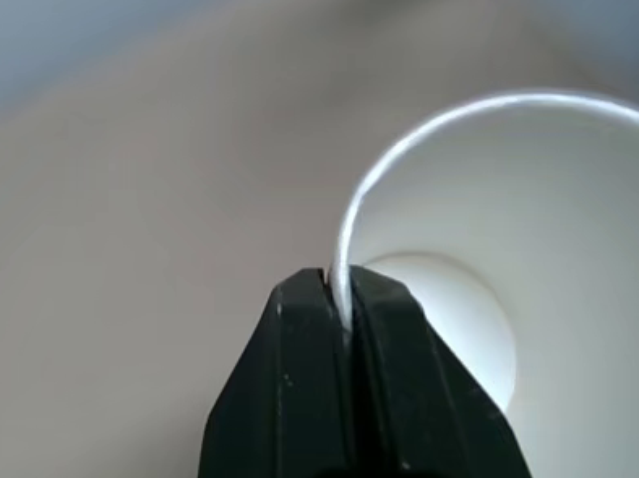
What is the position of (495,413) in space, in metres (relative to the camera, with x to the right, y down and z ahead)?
(0.018, 0.018, 0.066)

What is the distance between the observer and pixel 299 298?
0.079 m

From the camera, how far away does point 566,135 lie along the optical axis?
0.095m

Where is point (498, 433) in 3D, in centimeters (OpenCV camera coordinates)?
(1.7, 1.9, 6.4)

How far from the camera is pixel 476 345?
0.150 m

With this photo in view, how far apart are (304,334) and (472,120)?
0.041 metres

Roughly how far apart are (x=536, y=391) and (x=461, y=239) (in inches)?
1.60

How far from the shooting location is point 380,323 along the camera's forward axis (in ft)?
0.240

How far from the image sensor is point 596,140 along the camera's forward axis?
0.310 feet

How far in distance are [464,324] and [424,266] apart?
1.7 cm

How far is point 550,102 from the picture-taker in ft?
0.299

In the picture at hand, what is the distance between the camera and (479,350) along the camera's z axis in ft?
0.493

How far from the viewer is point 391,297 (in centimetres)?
7.8

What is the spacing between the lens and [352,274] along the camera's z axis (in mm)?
84

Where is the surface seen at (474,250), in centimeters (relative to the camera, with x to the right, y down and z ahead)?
(3.3, 0.2, 14.0)
